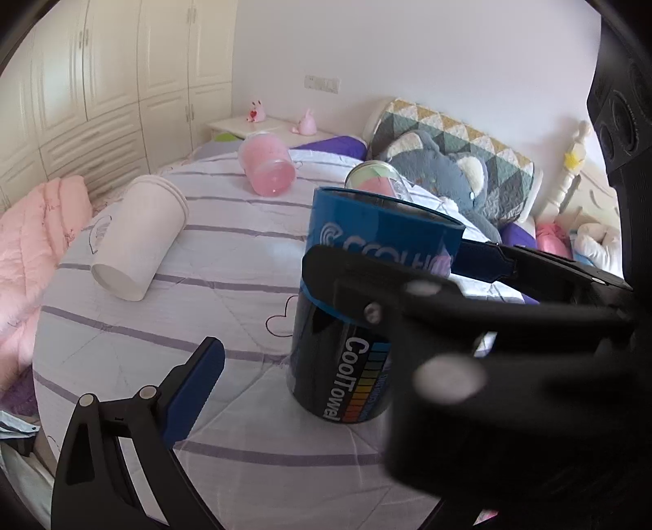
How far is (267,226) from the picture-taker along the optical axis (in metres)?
0.250

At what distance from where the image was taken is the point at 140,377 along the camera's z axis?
0.408ft

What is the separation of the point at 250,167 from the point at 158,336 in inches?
8.16

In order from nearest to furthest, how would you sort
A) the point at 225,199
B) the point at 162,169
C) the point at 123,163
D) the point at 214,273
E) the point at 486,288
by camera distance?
the point at 214,273 < the point at 486,288 < the point at 225,199 < the point at 123,163 < the point at 162,169

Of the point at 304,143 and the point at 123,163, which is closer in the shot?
the point at 304,143

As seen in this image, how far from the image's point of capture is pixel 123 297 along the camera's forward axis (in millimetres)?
160

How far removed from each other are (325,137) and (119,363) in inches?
53.07

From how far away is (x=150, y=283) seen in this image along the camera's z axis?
17.9cm

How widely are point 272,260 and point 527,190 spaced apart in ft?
3.044

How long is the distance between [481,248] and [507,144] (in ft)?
3.502

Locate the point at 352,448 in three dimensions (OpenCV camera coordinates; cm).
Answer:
(1.8, 10.4, 11.8)

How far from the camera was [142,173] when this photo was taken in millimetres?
1414

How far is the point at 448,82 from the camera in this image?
0.748m

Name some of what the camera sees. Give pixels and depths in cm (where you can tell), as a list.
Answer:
- pink cup [269, 169]: 26.7 cm
- grey plush toy [448, 175]: 69.8 cm
- pink quilt [25, 245]
- white cup [142, 236]: 15.8 cm
- table [223, 285]: 19.2 cm

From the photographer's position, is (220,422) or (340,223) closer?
(340,223)

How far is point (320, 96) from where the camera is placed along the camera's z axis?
1.188m

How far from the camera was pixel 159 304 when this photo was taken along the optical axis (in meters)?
0.168

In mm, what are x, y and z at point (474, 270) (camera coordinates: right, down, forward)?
(75, 1, 106)
